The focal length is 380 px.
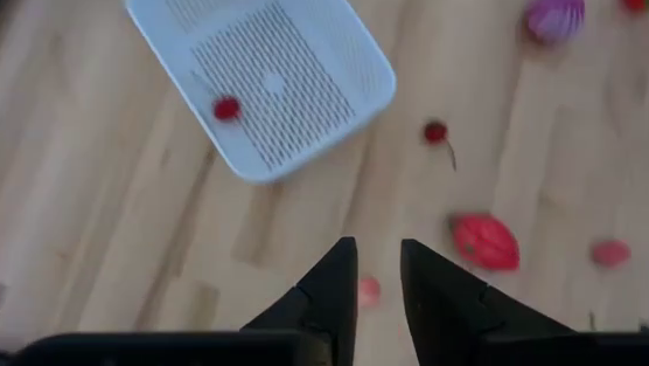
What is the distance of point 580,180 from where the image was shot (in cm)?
37.4

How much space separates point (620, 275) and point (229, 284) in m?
0.388

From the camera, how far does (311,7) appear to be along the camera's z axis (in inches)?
14.02

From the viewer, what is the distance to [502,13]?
1.307ft

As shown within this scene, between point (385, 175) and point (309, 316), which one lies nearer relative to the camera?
point (309, 316)

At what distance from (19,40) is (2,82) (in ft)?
0.145

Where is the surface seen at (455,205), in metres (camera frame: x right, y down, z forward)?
(0.131, 0.022, 0.368)

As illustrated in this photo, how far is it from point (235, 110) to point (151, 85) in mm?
90

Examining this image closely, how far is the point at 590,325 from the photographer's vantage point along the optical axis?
13.91 inches

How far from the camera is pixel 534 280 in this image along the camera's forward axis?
359 mm

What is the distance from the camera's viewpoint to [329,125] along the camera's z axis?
374 millimetres

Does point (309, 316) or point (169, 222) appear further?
point (169, 222)

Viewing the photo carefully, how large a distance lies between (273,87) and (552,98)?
290 mm

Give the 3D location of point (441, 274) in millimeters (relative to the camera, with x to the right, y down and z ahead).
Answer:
(25, 20, 80)

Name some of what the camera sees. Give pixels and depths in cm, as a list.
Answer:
- tupperware [354, 50]: 33.2 cm

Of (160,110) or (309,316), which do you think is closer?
(309,316)

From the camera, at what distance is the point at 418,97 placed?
38.3cm

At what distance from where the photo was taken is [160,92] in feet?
1.242
